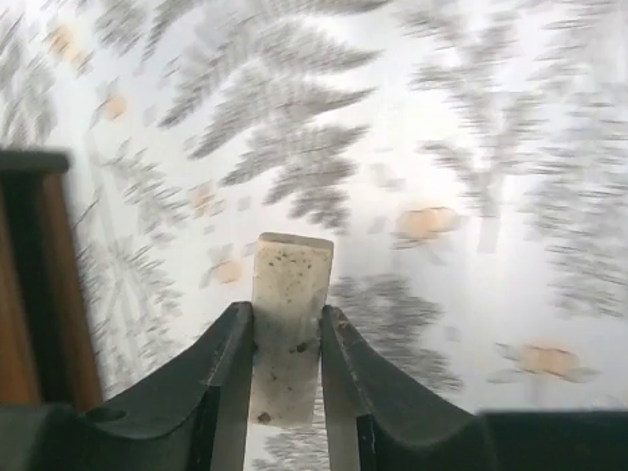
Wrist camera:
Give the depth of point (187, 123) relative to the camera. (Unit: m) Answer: 0.217m
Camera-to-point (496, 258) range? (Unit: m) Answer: 0.184m
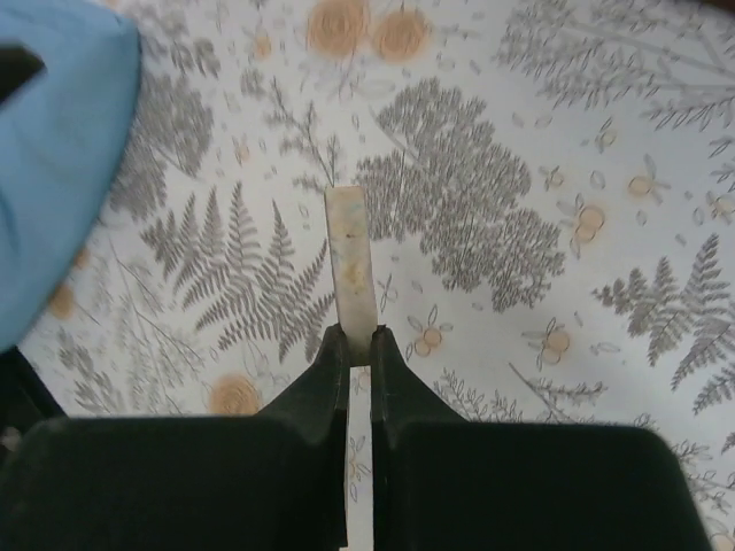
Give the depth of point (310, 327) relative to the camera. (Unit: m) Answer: 0.263m
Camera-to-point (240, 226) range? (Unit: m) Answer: 0.282m
